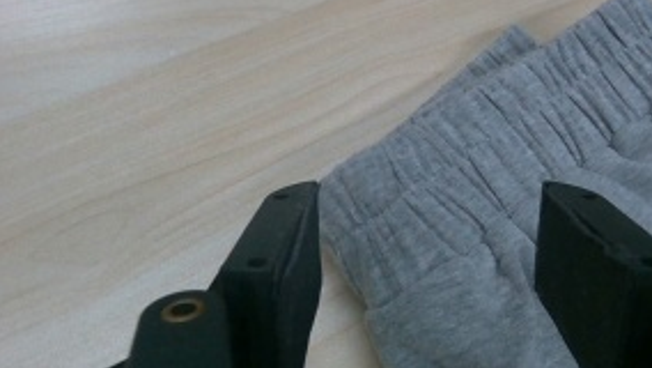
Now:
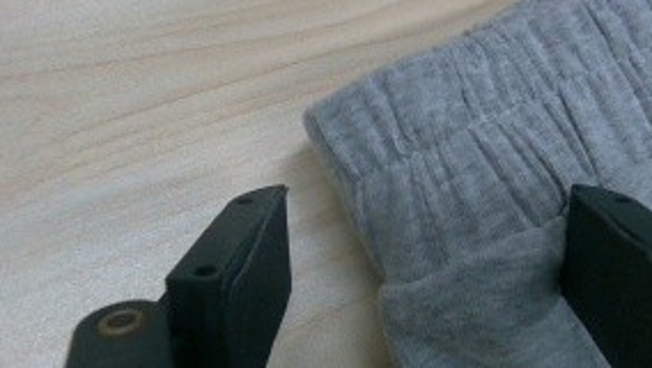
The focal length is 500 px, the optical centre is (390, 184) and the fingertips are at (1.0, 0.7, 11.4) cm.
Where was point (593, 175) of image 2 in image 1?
[502, 210]
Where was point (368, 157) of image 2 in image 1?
[339, 228]
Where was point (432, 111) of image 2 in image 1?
[375, 190]
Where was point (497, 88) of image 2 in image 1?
[421, 164]
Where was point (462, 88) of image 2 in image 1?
[394, 170]
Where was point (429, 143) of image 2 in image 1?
[377, 212]
